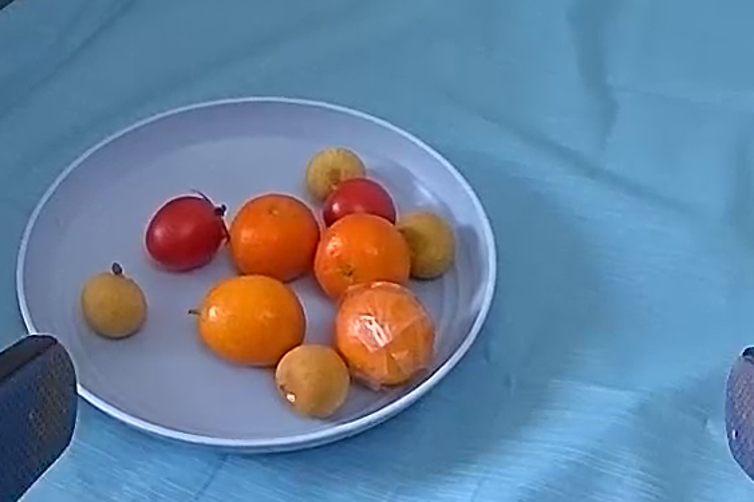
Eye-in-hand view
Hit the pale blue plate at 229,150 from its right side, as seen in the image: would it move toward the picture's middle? no
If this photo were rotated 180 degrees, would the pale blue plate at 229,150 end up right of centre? yes
